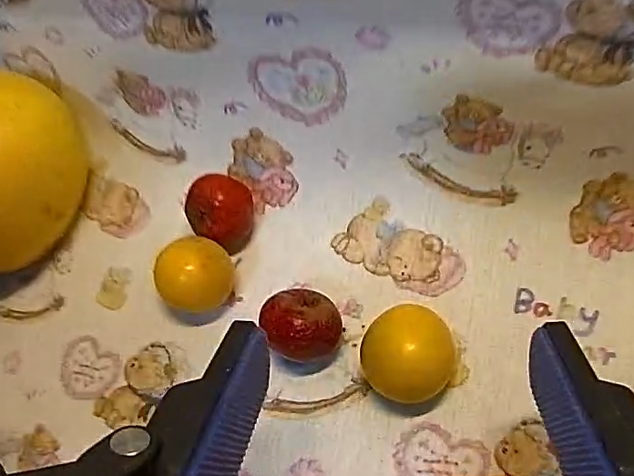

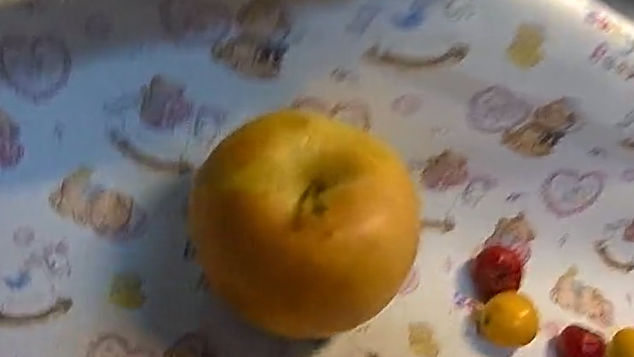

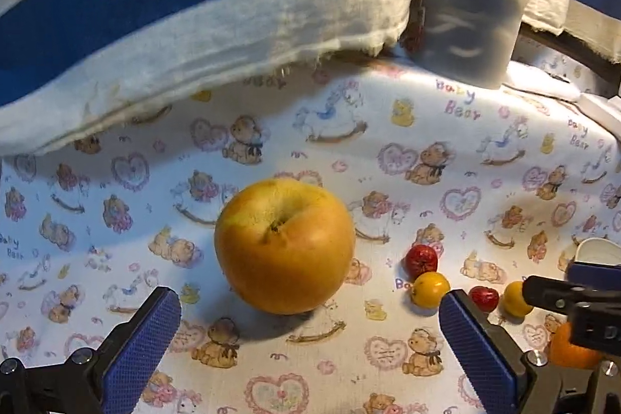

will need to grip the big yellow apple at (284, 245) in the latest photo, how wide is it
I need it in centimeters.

Approx. 7.7 centimetres

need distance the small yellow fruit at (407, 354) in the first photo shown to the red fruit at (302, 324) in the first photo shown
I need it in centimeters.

Approx. 3.4 centimetres

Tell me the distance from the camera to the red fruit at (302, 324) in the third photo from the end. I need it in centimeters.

Approx. 16.4 centimetres

